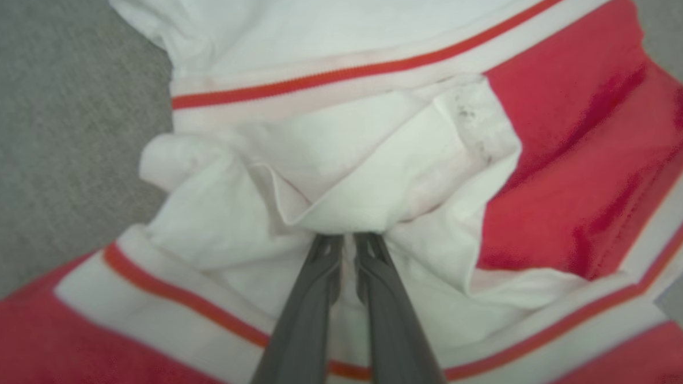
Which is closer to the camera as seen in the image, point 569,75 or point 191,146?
point 191,146

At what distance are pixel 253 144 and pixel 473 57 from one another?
0.079 metres

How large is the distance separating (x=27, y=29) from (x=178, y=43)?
0.194ft

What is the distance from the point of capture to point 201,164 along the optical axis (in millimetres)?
76

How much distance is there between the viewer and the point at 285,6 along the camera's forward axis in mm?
87

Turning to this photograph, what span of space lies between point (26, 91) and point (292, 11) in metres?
0.096

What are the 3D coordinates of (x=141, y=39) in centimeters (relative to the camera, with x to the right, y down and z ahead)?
(-6.7, -5.1, 9.1)

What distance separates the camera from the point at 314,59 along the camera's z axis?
0.291ft

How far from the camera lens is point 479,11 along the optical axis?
0.097m

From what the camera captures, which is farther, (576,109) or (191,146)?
(576,109)

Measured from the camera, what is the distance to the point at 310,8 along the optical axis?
8.8 centimetres

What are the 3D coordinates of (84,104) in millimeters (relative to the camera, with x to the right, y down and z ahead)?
(-86, -29, 91)

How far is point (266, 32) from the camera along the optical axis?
0.086 metres

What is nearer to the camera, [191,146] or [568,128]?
[191,146]

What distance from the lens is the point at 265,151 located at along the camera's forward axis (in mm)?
85

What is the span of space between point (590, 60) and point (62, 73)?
0.609 feet

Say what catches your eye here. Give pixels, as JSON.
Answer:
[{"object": "red-and-white T-shirt", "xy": [564, 159]}]

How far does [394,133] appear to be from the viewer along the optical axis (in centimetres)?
8.4
